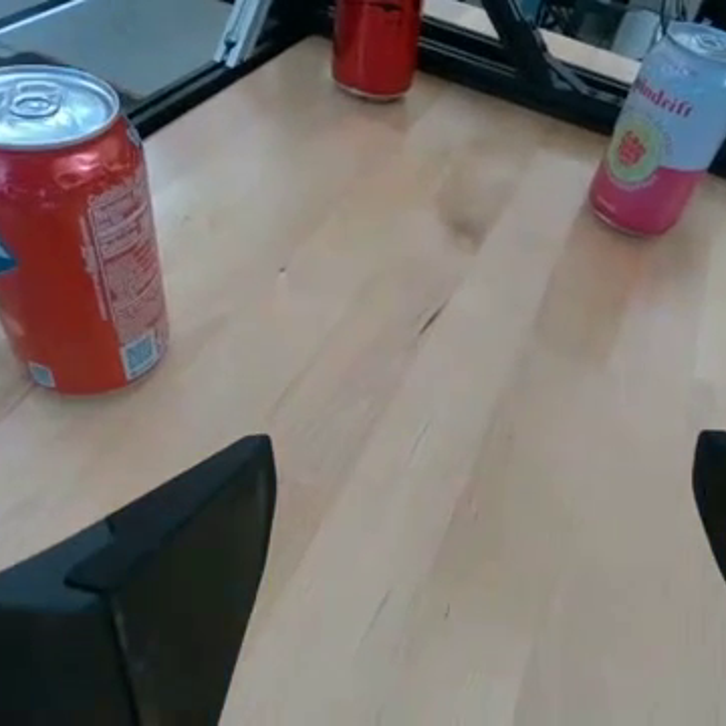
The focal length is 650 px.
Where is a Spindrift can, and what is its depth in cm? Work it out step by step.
Location: (672, 128)
Opposite edges: (621, 107), (716, 151)
Size in pixels = sqrt((716 - 621)^2 + (151 - 107)^2) = 105 px
Real size: about 6.4 cm
Depth = focal length * real size / size in pixels = 650 * 6.4 / 105 = 39.6 cm
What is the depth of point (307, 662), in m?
0.227
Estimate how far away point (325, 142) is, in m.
0.456
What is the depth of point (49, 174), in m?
0.204
